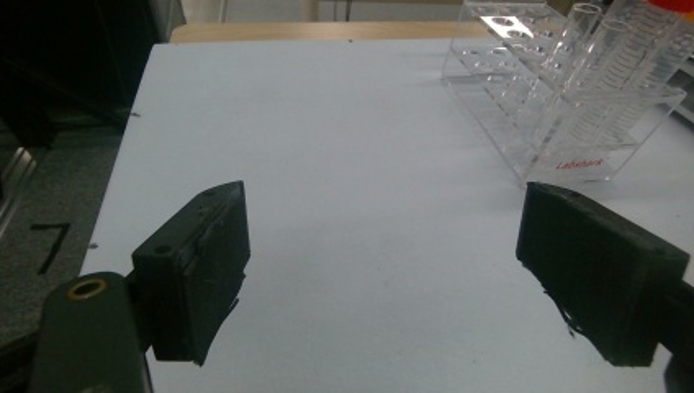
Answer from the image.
Operator: Order point (452,103) and point (462,338) by distance to the camera: which is closest?
Robot: point (462,338)
Operator: What is the depth value of point (192,51)?
Robot: 13.6 inches
Operator: Find how much deeper point (171,136) is than point (452,333) in this image.
Robot: 3.3 inches
Operator: So how far is point (452,333) from point (406,303)?
Robot: 1.0 inches
Operator: How far apart, point to point, are point (192,51) and point (514,362)?
Robot: 14.4 inches
Operator: What's the depth of point (406,303) in this frame?
Robot: 7.2 inches
Operator: Please report the distance between the lens and point (514,362).
Robot: 6.6 inches
